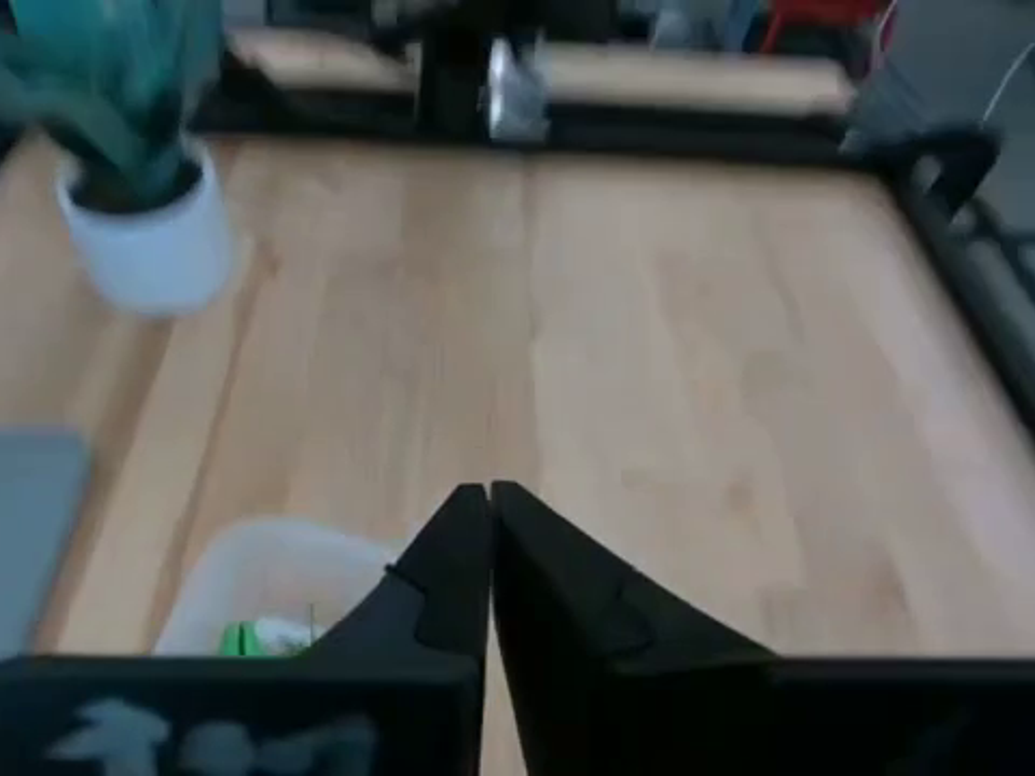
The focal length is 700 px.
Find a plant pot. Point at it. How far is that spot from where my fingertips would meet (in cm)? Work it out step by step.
Where the fingertips would meet: at (485, 509), depth ≈ 10.9 cm
Plant pot: at (152, 255), depth ≈ 42.3 cm
Ahead = object depth − fingertip depth = 42.3 − 10.9 = 31.4 cm
Right of the fingertips ≈ -17.2 cm
Down from the fingertips ≈ -10.1 cm
Distance = √(ahead² + right² + down²) = √(31.4² + (-17.2)² + (-10.1)²) = 37.2 cm
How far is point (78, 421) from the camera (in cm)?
40.8
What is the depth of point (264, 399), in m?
0.422
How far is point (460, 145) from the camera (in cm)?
58.8
